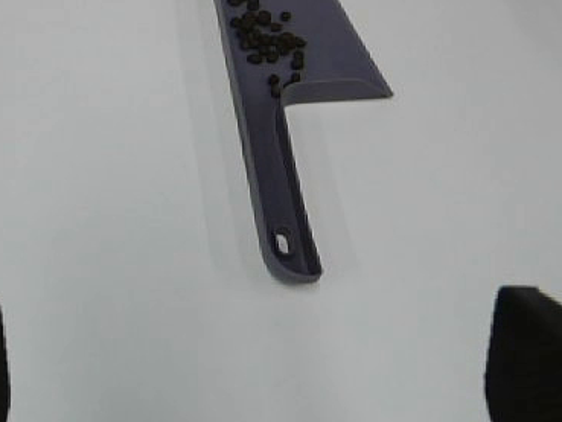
**Camera distance of the surface at (526, 57)?**
Measured from the camera, the surface at (526, 57) is 485 mm away.

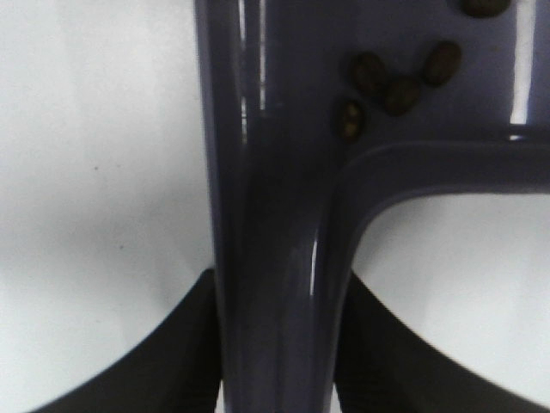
**Camera distance of the surface at (414, 384)?**
Measured from the camera, the surface at (414, 384) is 66 mm away.

